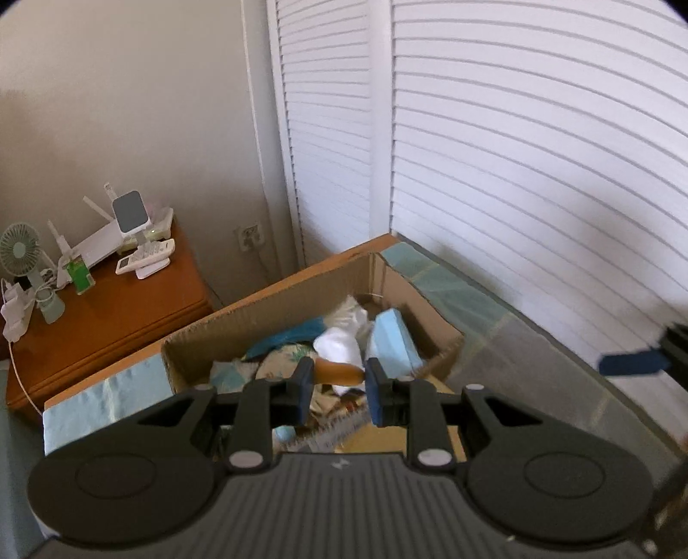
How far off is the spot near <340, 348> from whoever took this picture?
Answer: roughly 0.274 meters
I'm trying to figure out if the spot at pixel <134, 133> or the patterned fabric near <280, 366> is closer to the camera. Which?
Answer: the patterned fabric near <280, 366>
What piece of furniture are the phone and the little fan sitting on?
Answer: A reddish-brown wooden cabinet or side table
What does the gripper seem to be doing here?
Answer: It seems to be holding a small orange-brown object over an open box of mixed items.
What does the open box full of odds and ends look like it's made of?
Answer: Brown cardboard
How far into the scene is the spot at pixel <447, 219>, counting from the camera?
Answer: roughly 0.409 meters
